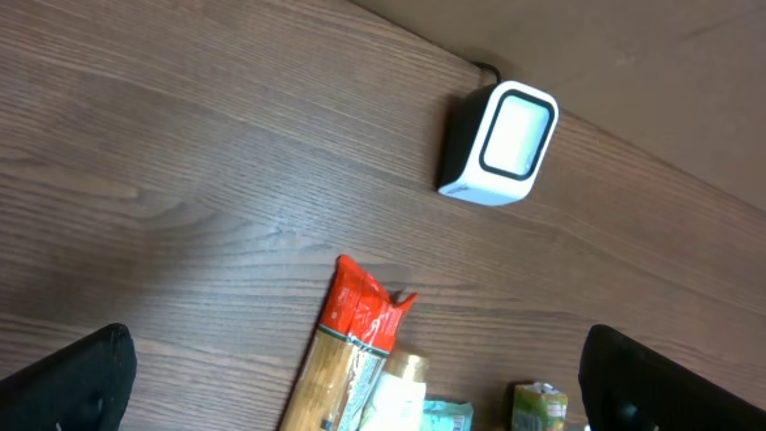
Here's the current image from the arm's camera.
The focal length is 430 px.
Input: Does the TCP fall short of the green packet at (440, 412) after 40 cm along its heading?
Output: No
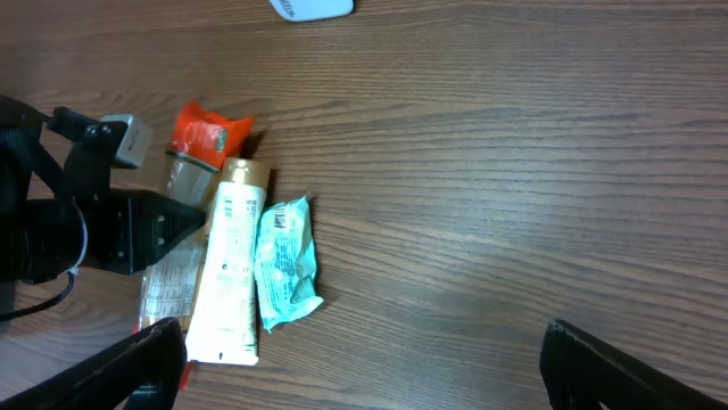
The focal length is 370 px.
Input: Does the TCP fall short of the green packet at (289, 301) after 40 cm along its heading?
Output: No
